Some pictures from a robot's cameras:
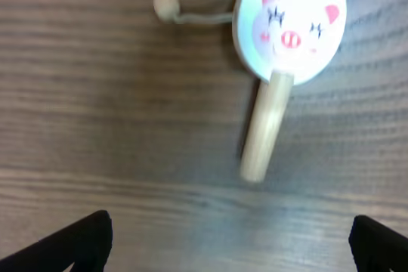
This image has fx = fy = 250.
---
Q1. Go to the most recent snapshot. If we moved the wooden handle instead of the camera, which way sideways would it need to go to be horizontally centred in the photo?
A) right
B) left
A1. B)

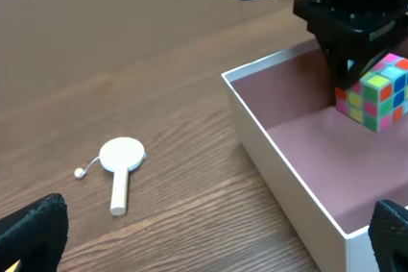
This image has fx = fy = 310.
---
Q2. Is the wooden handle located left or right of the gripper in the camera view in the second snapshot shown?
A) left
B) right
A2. A)

